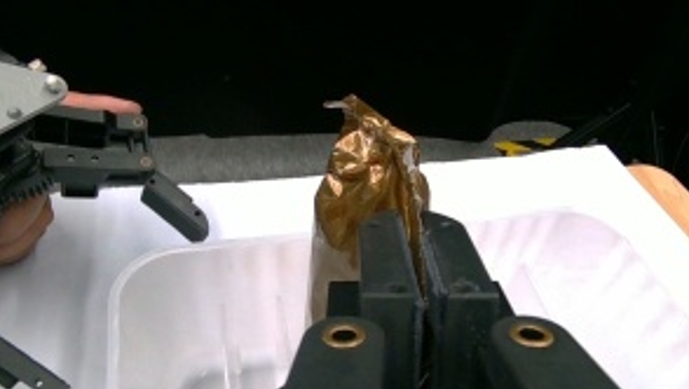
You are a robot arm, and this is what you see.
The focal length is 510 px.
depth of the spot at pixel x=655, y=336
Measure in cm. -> I'd say 22.3 centimetres.
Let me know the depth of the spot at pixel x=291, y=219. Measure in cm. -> About 35.2 centimetres from the camera.
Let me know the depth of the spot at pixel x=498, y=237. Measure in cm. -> 25.1 centimetres.
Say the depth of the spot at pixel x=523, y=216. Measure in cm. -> It's 24.7 centimetres away.
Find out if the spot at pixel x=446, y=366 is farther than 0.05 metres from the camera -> yes
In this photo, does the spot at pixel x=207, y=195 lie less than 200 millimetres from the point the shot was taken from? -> no
